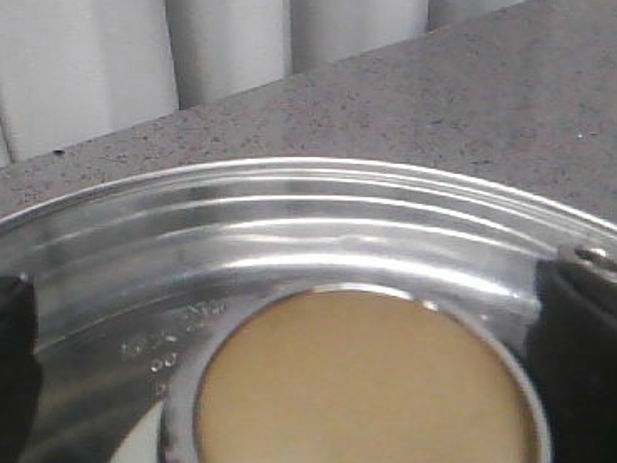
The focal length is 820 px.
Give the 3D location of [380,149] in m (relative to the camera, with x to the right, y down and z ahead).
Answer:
(0.041, -0.047, 0.469)

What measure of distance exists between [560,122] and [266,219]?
333mm

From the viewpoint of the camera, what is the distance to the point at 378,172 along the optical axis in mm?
214

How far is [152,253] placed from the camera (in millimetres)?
203

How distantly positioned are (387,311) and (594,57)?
20.16 inches

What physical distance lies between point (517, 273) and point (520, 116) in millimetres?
310

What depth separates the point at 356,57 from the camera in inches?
21.66

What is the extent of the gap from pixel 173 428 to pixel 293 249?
12.6 cm

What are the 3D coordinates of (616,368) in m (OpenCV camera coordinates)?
(0.032, 0.014, 0.091)

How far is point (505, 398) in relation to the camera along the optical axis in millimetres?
88

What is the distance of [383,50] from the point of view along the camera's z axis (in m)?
0.56

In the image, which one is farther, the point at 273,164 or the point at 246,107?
the point at 246,107

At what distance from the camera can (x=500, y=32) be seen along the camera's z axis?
0.58 m

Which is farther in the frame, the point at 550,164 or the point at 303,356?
the point at 550,164

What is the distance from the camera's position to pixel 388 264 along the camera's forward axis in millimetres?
210

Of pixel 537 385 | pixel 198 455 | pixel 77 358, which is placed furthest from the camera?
pixel 77 358

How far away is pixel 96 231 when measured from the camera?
20.3 cm

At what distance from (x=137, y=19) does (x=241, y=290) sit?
30.3 centimetres

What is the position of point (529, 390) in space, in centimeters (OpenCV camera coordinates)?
(2.3, 1.6, 9.0)

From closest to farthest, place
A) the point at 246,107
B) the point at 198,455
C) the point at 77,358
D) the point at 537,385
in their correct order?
1. the point at 198,455
2. the point at 537,385
3. the point at 77,358
4. the point at 246,107

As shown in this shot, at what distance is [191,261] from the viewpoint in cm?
20.5

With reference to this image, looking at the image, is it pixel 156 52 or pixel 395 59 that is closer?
pixel 156 52

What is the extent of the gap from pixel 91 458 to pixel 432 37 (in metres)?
0.43
